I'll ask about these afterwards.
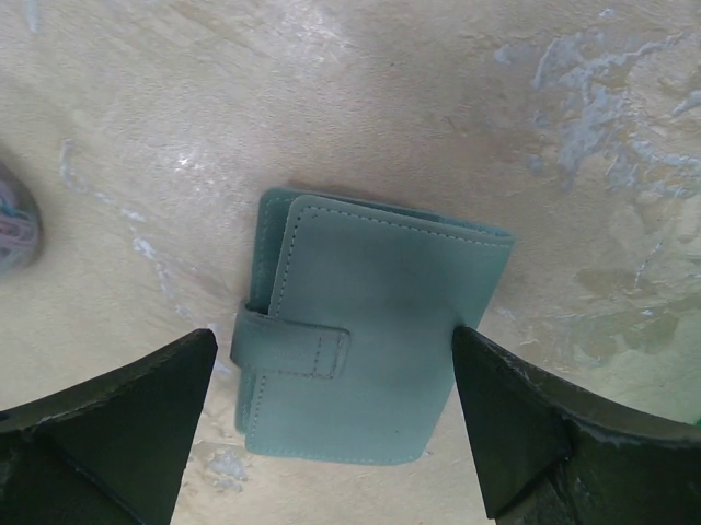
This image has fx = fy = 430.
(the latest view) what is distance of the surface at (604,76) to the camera 0.122 m
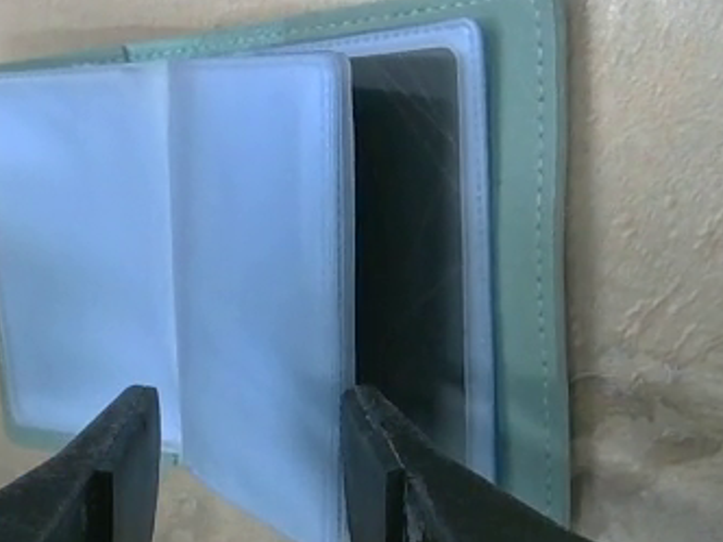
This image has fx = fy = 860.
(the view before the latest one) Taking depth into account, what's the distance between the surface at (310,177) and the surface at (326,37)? 0.042 m
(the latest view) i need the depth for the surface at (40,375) 0.214 m
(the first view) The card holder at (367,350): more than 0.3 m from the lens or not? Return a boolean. False
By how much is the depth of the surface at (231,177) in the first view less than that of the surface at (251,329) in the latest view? 0.027 m
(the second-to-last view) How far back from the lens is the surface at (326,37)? 0.122 m
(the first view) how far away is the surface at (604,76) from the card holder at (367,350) 0.110 m
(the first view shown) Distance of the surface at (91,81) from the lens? 0.131 m
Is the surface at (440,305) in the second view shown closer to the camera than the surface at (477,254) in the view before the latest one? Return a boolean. False
